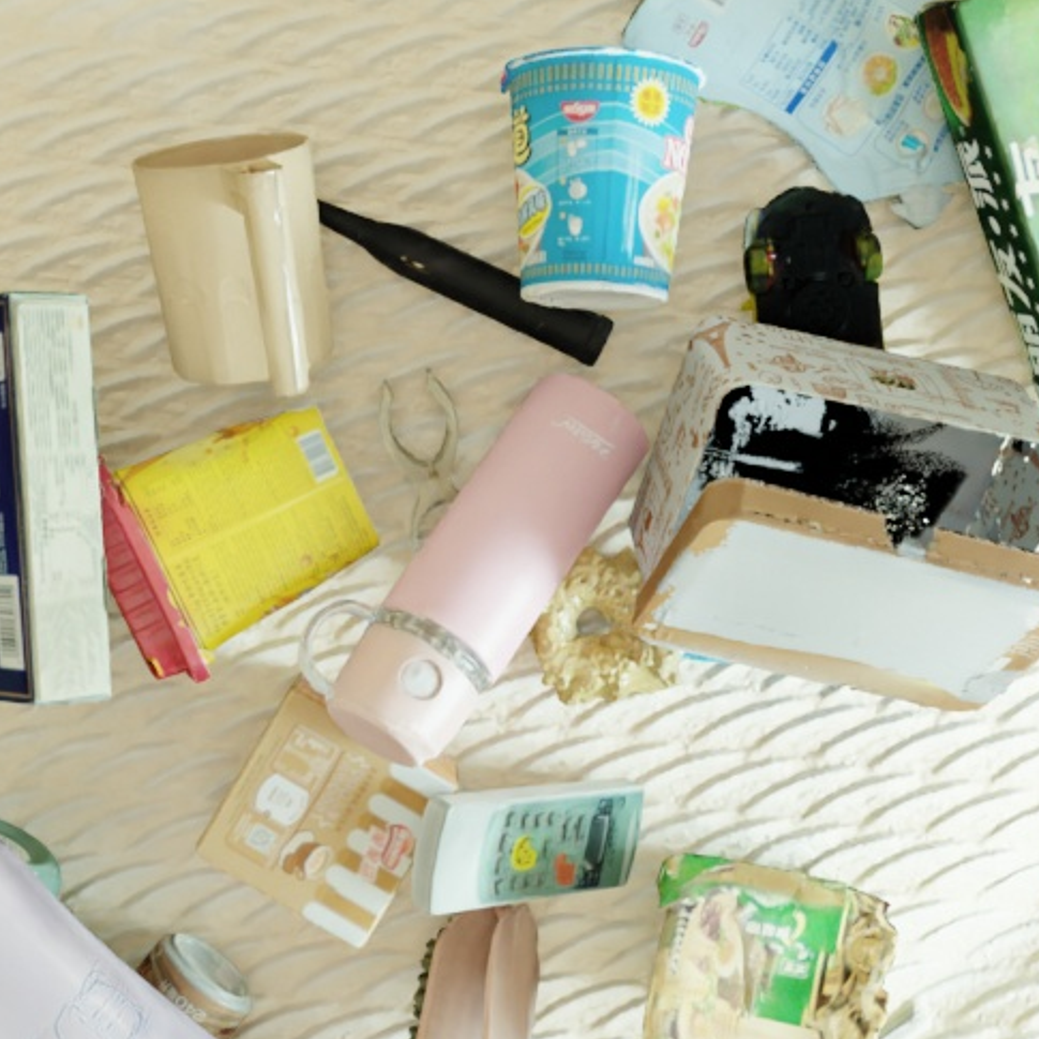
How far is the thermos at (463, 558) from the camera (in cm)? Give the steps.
Edges: (634, 414), (342, 729)
Real size across the line of sight ~ 20.4 cm
Size in pixels = sqrt((634 - 342)**2 + (729 - 414)**2) = 430 px
Focal length ~ 1970 px
Depth = focal length * real size / size in pixels = 1970 * 20.4 / 430 = 93.5 cm
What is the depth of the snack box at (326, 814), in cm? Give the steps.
Edges: (446, 760), (345, 943)
Real size across the line of sight ~ 10.3 cm
Size in pixels = sqrt((446 - 345)**2 + (943 - 760)**2) = 209 px
Depth = focal length * real size / size in pixels = 1970 * 10.3 / 209 = 97.1 cm
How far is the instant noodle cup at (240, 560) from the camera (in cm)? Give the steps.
Edges: (110, 592), (352, 478)
Real size across the line of sight ~ 12.9 cm
Size in pixels = sqrt((352 - 110)**2 + (592 - 478)**2) = 268 px
Depth = focal length * real size / size in pixels = 1970 * 12.9 / 268 = 94.8 cm
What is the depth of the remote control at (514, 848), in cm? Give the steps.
Edges: (415, 856), (639, 841)
Real size across the line of sight ~ 10.9 cm
Size in pixels = sqrt((639 - 415)**2 + (856 - 841)**2) = 225 px
Depth = focal length * real size / size in pixels = 1970 * 10.9 / 225 = 95.4 cm
